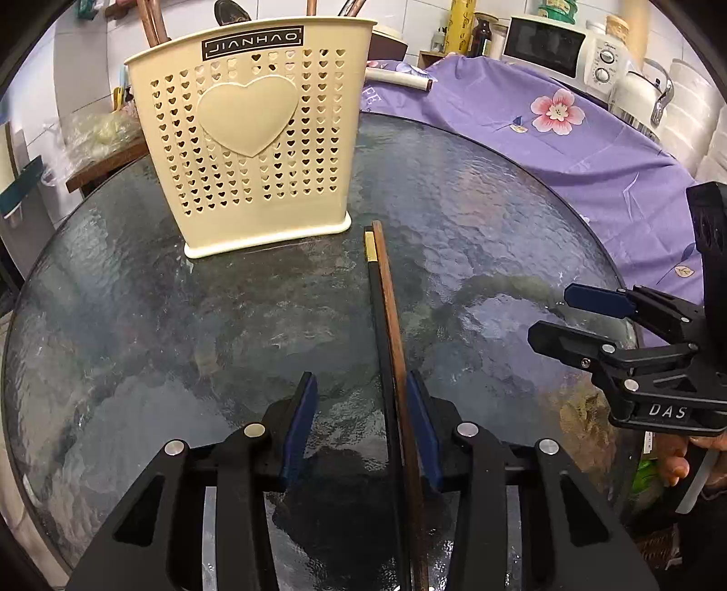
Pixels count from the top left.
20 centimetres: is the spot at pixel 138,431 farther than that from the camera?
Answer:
no
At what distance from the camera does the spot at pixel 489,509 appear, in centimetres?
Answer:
4.4
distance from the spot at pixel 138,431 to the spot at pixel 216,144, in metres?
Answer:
0.167
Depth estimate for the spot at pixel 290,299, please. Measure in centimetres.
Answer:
16.7
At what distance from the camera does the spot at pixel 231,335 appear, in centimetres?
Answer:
14.8
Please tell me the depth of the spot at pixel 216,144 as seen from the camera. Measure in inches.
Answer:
4.9
